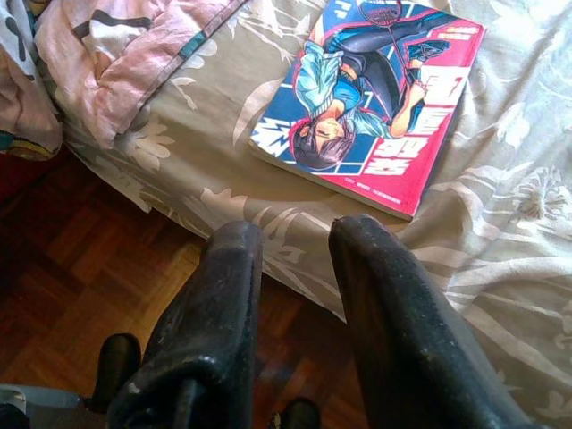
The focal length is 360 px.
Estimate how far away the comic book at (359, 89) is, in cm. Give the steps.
Physical span ≈ 14.5 cm
Endpoints: (293, 64), (447, 124)
Span in pixels = √((447 − 293)² + (124 − 64)²) = 165 px
Distance from the camera = focal length × physical span ÷ span in pixels = 360 × 14.5 ÷ 165 = 31.6 cm
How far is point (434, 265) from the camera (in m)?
0.29
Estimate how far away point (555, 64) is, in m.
0.33
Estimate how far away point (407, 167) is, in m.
0.29
